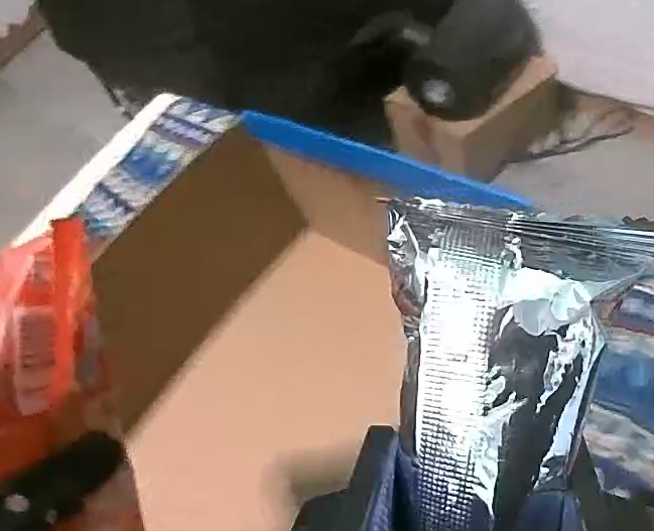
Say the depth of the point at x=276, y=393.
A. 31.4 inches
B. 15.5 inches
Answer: B. 15.5 inches
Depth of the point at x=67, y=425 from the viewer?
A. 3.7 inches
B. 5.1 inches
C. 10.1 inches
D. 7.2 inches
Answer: D. 7.2 inches
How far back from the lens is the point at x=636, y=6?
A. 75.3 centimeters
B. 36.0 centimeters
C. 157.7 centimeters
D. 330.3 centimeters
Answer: A. 75.3 centimeters
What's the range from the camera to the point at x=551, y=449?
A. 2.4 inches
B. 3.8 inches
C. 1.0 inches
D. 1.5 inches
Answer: B. 3.8 inches
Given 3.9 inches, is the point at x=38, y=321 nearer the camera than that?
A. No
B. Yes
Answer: A. No
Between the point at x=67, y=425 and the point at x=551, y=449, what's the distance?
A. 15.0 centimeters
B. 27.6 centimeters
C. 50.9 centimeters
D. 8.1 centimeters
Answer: A. 15.0 centimeters
